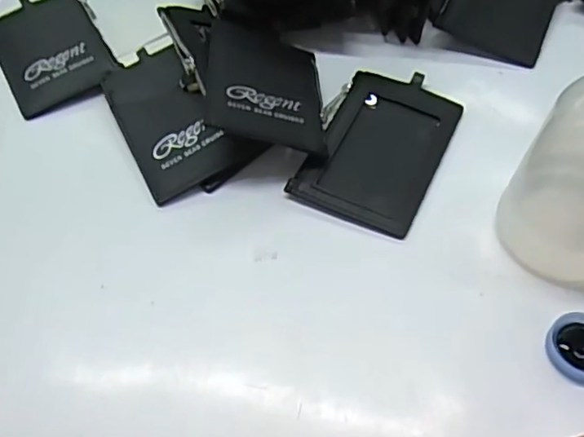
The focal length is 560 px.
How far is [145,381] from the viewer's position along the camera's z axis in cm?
27.1

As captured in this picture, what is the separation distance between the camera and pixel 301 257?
0.30m

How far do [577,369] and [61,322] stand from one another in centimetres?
25.5

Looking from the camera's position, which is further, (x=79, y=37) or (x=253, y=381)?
(x=79, y=37)

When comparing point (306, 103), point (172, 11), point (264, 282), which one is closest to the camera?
point (264, 282)

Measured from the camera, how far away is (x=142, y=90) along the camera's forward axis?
36.5 cm

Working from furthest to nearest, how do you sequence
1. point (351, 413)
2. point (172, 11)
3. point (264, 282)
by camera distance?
1. point (172, 11)
2. point (264, 282)
3. point (351, 413)

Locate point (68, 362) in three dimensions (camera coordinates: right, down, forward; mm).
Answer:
(-112, 72, 281)

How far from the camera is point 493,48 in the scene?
38.9 centimetres

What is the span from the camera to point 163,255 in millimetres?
315

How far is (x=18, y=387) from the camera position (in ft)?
0.90

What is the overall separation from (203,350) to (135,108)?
0.17 m

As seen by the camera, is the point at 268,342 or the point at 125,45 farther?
the point at 125,45

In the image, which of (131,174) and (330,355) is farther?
(131,174)

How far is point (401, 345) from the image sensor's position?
10.81 inches

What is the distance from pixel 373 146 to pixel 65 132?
0.20 meters

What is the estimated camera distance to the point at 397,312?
0.28 metres

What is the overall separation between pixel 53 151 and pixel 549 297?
305 millimetres

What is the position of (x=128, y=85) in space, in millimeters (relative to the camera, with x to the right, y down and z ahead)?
(-108, -88, 371)

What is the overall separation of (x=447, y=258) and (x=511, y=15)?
0.671 ft

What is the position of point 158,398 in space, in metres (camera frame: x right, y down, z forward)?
(-0.063, 0.085, 0.266)

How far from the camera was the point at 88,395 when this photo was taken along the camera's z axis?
0.27 meters

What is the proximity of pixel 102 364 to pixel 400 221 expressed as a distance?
173mm
